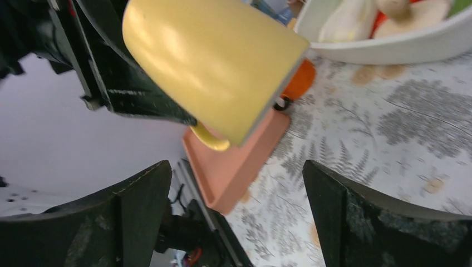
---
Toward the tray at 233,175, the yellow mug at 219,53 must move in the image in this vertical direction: down.
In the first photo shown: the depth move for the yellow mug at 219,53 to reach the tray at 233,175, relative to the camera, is farther
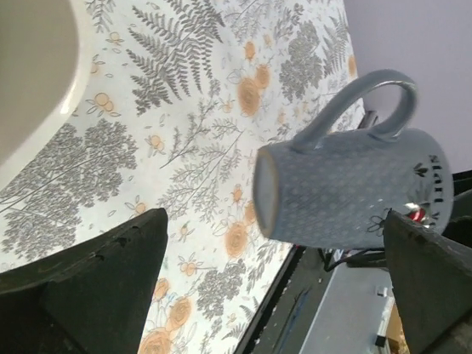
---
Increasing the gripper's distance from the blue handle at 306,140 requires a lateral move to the left.
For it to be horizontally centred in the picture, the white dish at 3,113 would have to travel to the right.
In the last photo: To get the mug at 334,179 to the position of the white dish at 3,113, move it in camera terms 16.4 centimeters left, 3.3 centimeters up and 1.4 centimeters forward.
